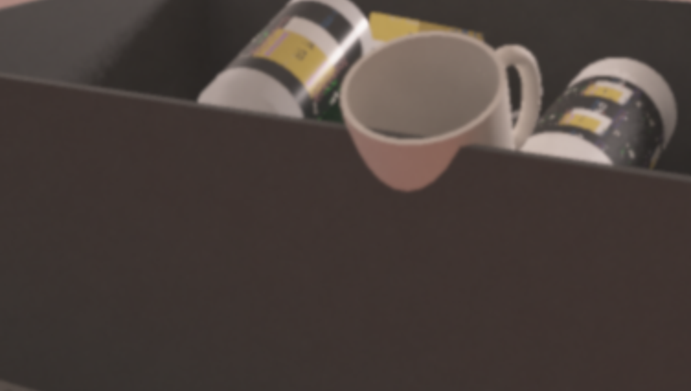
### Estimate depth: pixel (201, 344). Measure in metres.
0.596

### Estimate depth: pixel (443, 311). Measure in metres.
0.505

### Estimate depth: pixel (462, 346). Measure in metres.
0.507

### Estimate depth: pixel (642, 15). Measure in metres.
0.792

